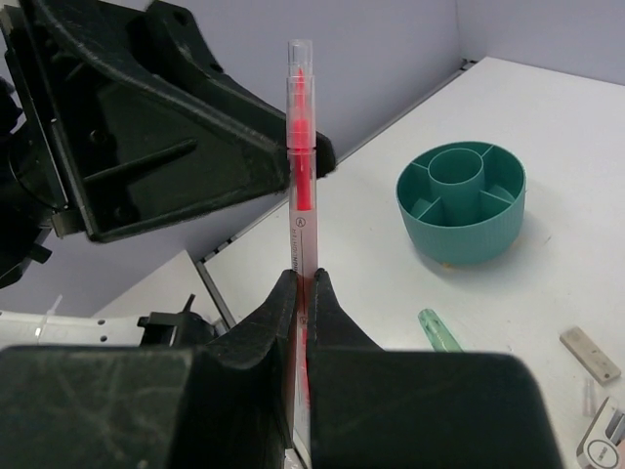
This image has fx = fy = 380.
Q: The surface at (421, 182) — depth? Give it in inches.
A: approximately 20.5 inches
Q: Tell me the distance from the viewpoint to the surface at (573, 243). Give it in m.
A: approximately 0.459 meters
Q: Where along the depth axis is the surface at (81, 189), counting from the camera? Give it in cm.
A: approximately 14.3 centimeters
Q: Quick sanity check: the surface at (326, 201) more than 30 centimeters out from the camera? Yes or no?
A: yes
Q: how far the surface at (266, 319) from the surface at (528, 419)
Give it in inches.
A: approximately 2.8 inches
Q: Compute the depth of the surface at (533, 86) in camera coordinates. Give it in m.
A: approximately 0.667 meters
